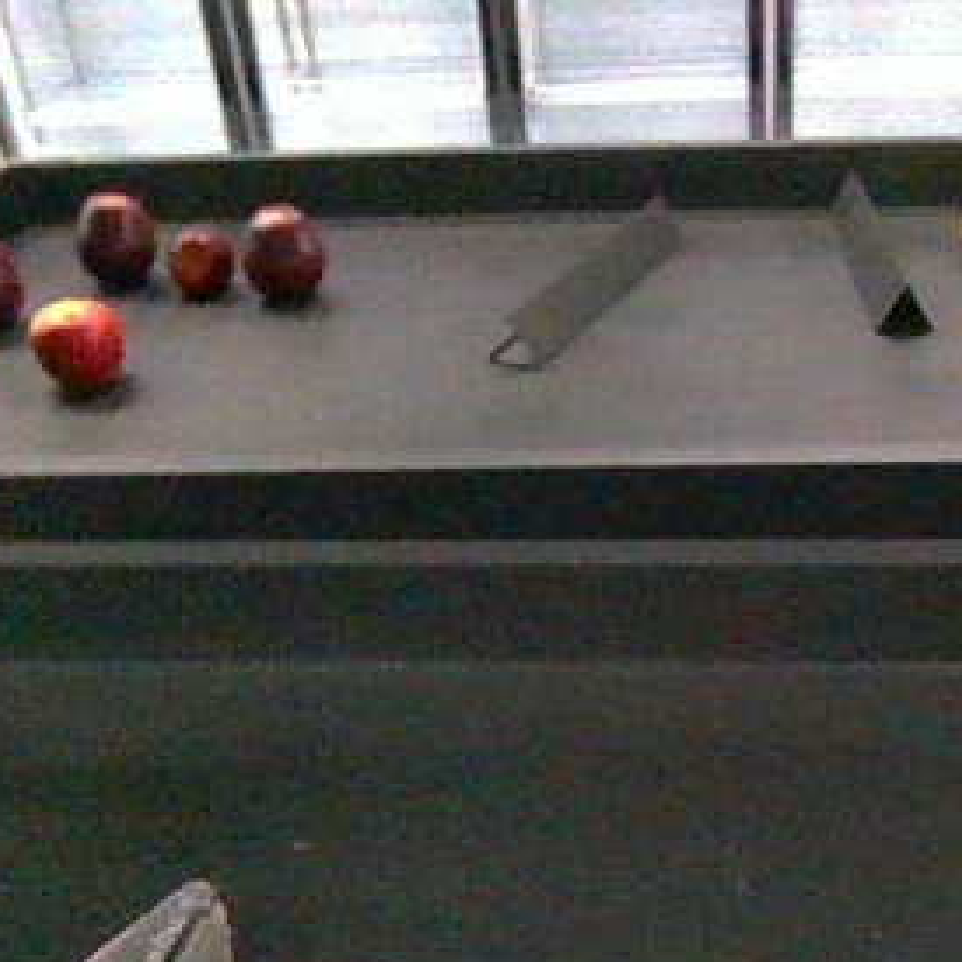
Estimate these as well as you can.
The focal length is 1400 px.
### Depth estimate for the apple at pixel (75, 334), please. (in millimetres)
1169 millimetres

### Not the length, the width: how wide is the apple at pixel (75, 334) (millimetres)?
73 millimetres

